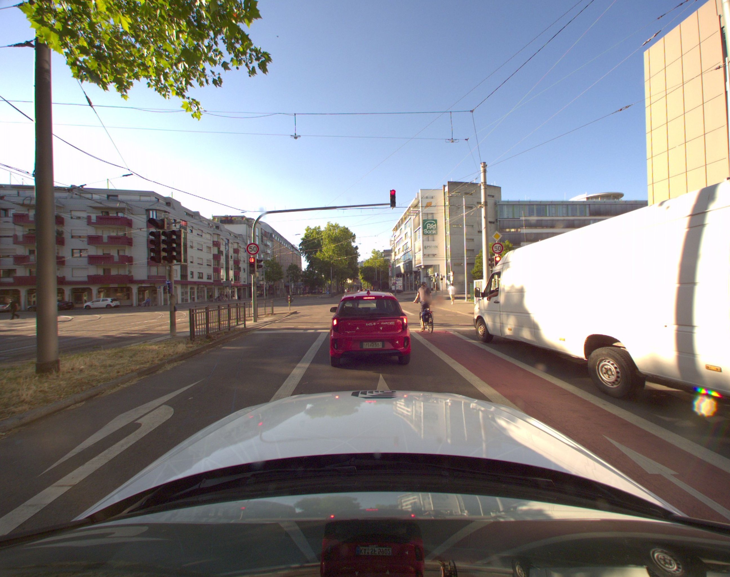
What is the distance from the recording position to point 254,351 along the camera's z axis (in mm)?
6908

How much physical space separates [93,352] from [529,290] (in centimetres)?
1068

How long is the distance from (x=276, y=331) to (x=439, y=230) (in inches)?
2445

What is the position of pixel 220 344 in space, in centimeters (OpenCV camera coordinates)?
(-425, 161, 776)

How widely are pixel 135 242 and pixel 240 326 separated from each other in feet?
139

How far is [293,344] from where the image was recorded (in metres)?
7.73

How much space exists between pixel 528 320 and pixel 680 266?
111 inches

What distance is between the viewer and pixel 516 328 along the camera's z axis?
6.11m

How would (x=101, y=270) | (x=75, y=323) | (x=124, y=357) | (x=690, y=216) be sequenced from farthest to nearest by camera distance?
(x=101, y=270) → (x=75, y=323) → (x=124, y=357) → (x=690, y=216)

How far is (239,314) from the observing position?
10.6m

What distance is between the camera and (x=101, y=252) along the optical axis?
40.1 metres

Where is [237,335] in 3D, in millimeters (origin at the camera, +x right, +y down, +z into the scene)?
(-4417, 1595, 9110)

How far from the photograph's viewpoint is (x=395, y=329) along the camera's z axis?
207 inches

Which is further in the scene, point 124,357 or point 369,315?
point 124,357

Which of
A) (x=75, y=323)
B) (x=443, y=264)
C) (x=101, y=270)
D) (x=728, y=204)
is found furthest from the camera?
(x=443, y=264)

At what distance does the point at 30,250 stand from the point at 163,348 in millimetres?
53095

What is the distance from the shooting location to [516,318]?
241 inches

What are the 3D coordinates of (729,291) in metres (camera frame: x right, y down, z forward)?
(3.46, 0.04, 2.63)

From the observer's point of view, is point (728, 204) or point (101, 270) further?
point (101, 270)

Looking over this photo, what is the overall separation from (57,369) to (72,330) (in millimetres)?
13029

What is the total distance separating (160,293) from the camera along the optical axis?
1636 inches

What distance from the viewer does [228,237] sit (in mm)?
67322

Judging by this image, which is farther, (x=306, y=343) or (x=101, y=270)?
(x=101, y=270)
